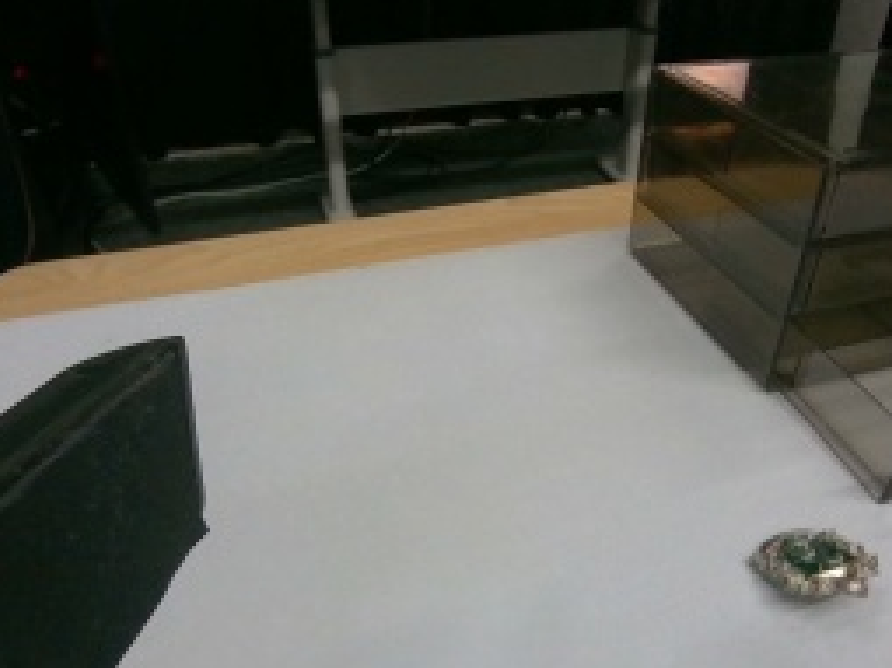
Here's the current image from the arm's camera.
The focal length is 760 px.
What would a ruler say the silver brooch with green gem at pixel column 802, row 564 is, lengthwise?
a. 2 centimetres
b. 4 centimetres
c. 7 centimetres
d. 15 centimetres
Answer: b.
